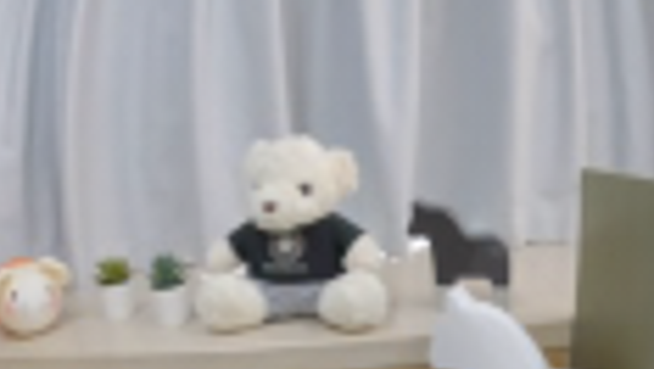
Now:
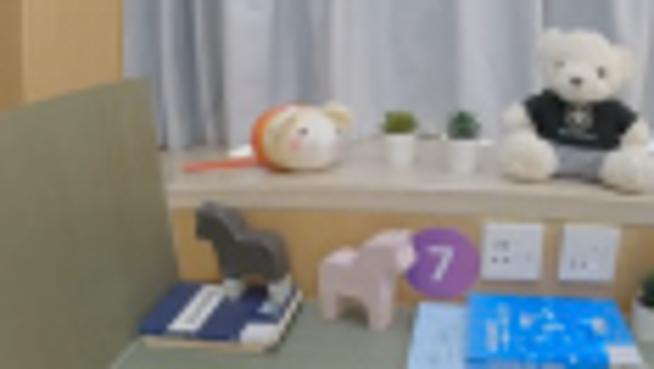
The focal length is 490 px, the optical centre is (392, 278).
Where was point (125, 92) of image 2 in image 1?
out of view
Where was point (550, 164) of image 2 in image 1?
[259, 308]
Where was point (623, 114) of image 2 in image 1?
[345, 232]
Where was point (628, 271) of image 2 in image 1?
out of view
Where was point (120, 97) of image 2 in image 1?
out of view
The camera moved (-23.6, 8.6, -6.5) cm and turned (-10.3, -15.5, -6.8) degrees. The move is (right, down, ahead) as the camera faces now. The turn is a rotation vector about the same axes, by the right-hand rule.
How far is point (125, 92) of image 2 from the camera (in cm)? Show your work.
Match in image 1: out of view, so can't triangulate
Depth by eye ≈ 61.6 cm
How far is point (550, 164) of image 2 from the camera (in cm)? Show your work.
Match in image 1: (259, 308)
Lens distortion: too large to triangulate
Depth by eye ≈ 69.5 cm
